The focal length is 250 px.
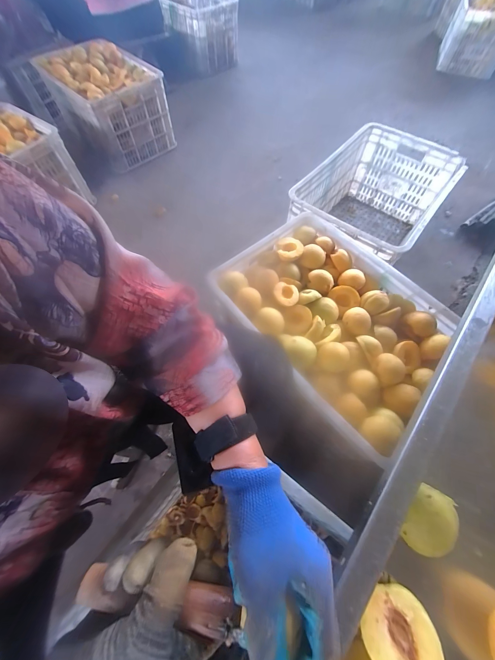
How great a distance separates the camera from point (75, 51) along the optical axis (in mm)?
1059

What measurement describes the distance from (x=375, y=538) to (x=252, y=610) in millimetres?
139

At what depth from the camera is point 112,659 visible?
0.476 feet

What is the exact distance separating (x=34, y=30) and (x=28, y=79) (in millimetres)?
174

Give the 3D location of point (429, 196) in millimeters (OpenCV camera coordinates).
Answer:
(677, -499, 934)

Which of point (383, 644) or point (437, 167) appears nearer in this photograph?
point (383, 644)

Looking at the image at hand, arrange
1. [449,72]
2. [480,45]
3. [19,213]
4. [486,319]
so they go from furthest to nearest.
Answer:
1. [449,72]
2. [480,45]
3. [486,319]
4. [19,213]

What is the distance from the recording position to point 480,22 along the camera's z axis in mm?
1415

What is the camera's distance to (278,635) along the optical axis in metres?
0.147

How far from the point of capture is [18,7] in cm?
102.1

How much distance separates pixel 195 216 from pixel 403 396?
1044 millimetres

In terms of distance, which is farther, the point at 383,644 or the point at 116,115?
the point at 116,115

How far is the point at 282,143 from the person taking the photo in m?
1.273

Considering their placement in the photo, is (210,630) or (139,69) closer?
(210,630)

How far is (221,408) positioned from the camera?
224mm

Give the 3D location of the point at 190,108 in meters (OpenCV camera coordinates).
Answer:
(-0.306, -1.194, 1.351)

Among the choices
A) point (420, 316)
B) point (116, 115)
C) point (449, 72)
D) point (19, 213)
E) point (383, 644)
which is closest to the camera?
point (19, 213)

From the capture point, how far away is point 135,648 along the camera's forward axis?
14.8 centimetres

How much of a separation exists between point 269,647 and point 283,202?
1195mm

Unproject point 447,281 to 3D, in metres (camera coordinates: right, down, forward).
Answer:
(0.731, -0.179, 0.915)

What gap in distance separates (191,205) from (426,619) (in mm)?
1270

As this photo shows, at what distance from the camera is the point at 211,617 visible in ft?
0.560

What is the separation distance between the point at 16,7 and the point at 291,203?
4.738 ft
